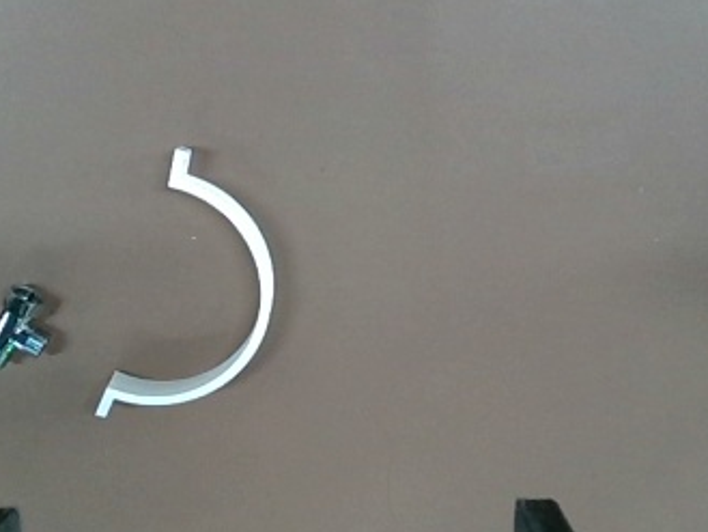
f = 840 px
Query: what is distance of the spot at pixel column 302, row 360 to the camera
Use centimeters. Round it.
Result: around 59 cm
Query: Where along the depth axis is the spot at pixel column 252, row 132, counting from the camera (centimeters)? Round it.
Result: around 55 cm
Query: Could you estimate how far the spot at pixel column 26, row 42 is from the camera (centimeters)? Round it.
Result: around 53 cm
Query: How far does the spot at pixel column 689, row 132 lie from the point of view of this shot (centimeters)? Round it.
Result: around 56 cm
